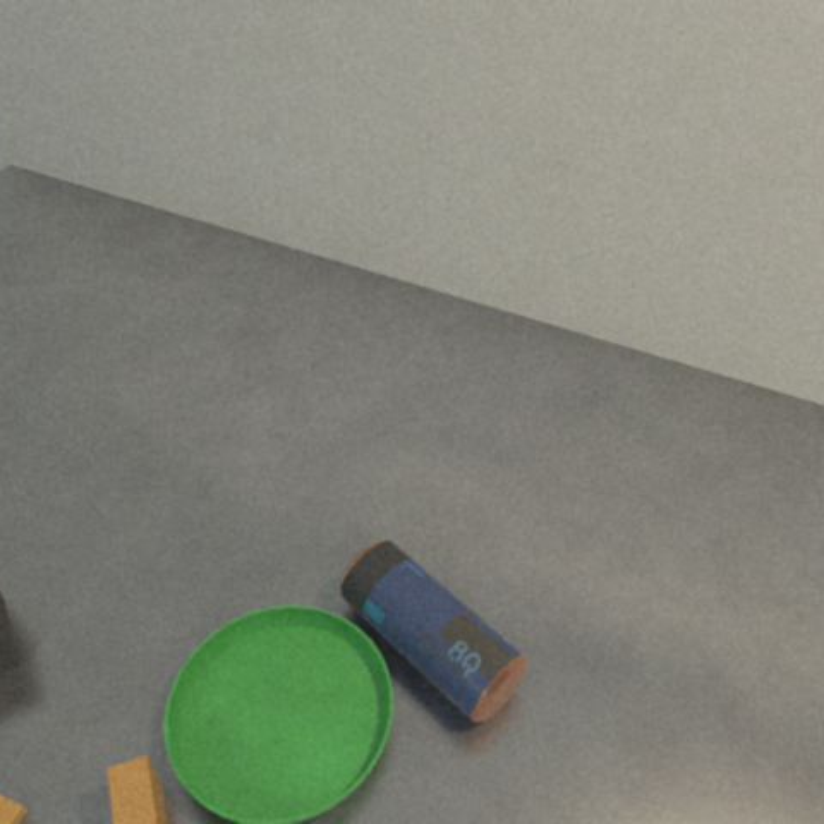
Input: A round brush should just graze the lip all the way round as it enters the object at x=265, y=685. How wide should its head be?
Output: 139mm
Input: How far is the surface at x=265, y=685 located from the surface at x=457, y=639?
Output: 134mm
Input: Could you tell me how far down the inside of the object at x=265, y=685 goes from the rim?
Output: 17mm
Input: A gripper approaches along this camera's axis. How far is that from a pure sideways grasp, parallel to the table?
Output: 46°
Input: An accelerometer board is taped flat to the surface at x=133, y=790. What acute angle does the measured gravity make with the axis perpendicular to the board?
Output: 0°
